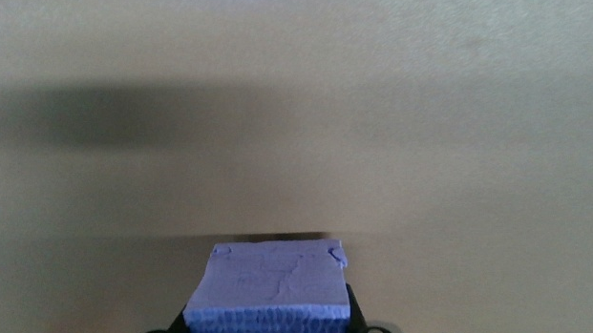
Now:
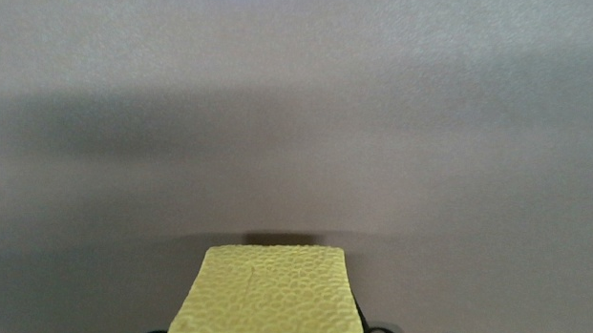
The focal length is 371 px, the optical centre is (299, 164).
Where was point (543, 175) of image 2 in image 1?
[588, 37]
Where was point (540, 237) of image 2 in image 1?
[575, 109]
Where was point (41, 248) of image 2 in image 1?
[43, 93]
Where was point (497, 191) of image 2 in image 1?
[536, 53]
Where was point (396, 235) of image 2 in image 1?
[426, 97]
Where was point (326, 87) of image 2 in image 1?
out of view
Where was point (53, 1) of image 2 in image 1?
out of view
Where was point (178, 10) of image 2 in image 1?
out of view
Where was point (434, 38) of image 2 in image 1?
out of view
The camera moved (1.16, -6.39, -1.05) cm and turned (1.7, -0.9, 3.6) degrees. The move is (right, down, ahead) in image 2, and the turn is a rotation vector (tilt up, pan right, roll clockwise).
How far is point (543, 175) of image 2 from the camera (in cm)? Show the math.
Match in image 1: (588, 37)
Lens distortion: small
Without the rotation = (588, 37) rotated by (-1.7, 0.9, -3.6) degrees = (586, 30)
Disparity in y = 30 − 175 = -145 px
Pixels from centre = 30 − 164 = -134 px
Depth = (focal length × move down − pixels from centre × move ahead) ÷ disparity = (371 × (-6.39) − (-134) × (-1.05)) ÷ (-145) = (-2370.69 − 140.7) ÷ (-145) = -2511.39 ÷ (-145) = 17.3 cm
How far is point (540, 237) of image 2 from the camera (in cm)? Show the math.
Match in image 1: (575, 109)
Lens distortion: small
Without the rotation = (575, 109) rotated by (-1.7, 0.9, -3.6) degrees = (579, 102)
Disparity in y = 102 − 237 = -135 px
Pixels from centre = 102 − 164 = -62 px
Depth = (focal length × move down − pixels from centre × move ahead) ÷ disparity = (371 × (-6.39) − (-62) × (-1.05)) ÷ (-135) = (-2370.69 − 65.1) ÷ (-135) = -2435.79 ÷ (-135) = 18.0 cm
